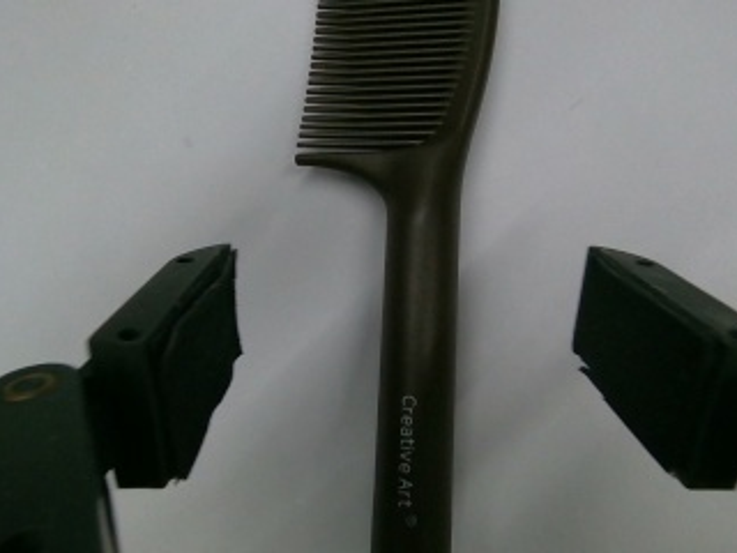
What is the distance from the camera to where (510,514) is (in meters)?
0.131

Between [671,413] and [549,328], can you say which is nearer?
[671,413]

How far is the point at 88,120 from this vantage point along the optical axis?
0.154 metres

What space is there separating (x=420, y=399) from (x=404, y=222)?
43mm

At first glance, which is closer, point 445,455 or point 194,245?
point 445,455

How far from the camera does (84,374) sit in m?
0.070

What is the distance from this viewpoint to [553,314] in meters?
0.135

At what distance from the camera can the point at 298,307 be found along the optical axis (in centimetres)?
14.2

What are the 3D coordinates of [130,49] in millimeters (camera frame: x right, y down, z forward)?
(-74, -70, 154)

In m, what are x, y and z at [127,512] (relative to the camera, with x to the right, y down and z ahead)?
(-0.068, 0.067, 0.141)

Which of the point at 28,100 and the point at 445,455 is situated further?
the point at 28,100

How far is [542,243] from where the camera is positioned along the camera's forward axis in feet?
0.450

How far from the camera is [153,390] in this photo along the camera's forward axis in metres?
0.069

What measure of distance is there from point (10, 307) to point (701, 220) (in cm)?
20.0

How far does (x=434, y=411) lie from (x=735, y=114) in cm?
11.6

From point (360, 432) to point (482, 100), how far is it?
96 millimetres

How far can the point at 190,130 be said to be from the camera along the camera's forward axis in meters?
0.150

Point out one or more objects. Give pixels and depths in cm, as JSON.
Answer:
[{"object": "handle", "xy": [420, 346], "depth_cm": 11.8}]
